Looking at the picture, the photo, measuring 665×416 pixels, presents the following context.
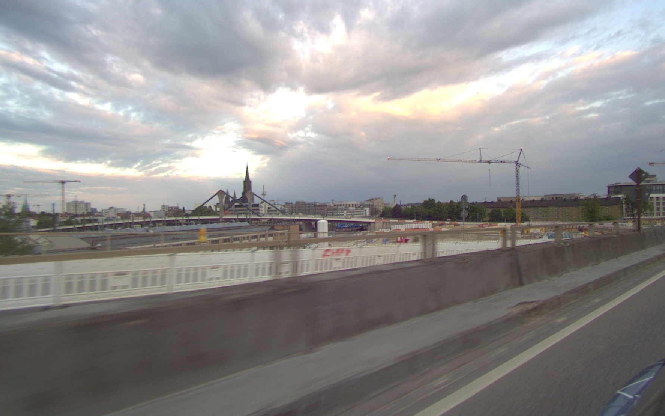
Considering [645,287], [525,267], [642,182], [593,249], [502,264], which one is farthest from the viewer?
[642,182]

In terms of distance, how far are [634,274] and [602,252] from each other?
99cm

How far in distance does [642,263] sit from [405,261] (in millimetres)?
7499

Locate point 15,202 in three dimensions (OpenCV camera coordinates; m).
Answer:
(-39.20, -0.67, 45.70)

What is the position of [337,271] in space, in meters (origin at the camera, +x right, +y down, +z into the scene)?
(0.17, 2.03, 12.47)

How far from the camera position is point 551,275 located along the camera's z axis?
23.5 feet

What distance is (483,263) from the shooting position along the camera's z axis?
5.65 meters

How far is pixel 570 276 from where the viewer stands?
713 centimetres

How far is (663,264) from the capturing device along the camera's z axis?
9858 millimetres

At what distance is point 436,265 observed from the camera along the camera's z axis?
52.0 ft

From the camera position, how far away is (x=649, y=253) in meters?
10.9

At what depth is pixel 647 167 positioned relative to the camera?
488 inches

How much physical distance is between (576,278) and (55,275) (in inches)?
395

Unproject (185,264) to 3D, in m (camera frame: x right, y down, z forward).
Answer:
(-3.55, 1.31, 8.97)

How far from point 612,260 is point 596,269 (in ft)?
6.32

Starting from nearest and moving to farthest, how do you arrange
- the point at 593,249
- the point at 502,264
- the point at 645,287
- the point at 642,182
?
the point at 502,264, the point at 645,287, the point at 593,249, the point at 642,182

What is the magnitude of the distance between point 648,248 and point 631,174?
246 centimetres

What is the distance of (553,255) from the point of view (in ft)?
24.3

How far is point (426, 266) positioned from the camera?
1606 centimetres

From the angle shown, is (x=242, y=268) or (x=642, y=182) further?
(x=642, y=182)

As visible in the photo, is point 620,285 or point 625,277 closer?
point 620,285

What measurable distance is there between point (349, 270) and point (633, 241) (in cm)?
874

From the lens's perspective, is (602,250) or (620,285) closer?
(620,285)
